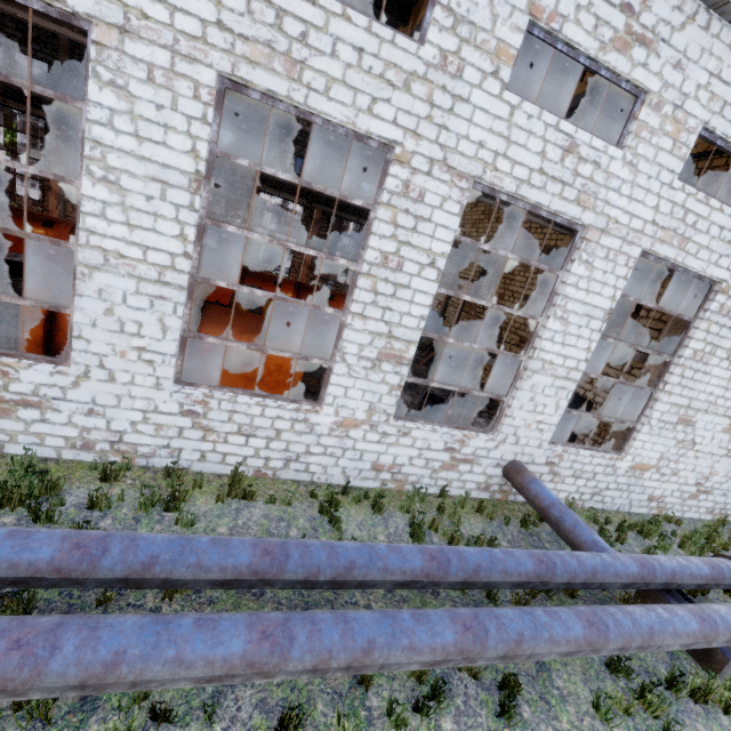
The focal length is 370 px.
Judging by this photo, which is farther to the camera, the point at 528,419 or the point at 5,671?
the point at 528,419

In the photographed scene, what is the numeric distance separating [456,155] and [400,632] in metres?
7.32

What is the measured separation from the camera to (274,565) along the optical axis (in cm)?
455

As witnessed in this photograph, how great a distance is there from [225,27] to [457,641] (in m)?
8.70

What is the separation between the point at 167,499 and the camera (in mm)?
6605

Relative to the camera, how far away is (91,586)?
3980 mm

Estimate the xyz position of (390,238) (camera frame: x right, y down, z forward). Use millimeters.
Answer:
(457, -2372, 6809)

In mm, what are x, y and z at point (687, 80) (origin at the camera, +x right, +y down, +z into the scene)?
(6240, -5531, 7094)

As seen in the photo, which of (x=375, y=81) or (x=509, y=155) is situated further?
(x=509, y=155)

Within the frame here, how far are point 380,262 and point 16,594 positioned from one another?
268 inches

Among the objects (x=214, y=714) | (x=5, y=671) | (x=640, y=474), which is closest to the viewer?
(x=5, y=671)

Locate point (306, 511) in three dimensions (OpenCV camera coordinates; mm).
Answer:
(-1184, 2931, 7355)

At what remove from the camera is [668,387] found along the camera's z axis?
9.93 m

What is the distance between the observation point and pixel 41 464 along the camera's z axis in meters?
6.54

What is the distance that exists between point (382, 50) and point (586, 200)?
485cm

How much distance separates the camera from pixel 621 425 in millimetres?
11195

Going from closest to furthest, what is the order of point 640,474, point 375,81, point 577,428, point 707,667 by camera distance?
point 375,81 < point 707,667 < point 640,474 < point 577,428

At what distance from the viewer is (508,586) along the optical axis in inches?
224

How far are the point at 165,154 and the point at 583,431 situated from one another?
1406 centimetres

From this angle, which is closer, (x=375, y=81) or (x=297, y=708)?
(x=297, y=708)

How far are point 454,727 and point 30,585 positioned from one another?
16.8 ft

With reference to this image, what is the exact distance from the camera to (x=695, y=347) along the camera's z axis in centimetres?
963

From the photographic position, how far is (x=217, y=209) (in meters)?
38.8
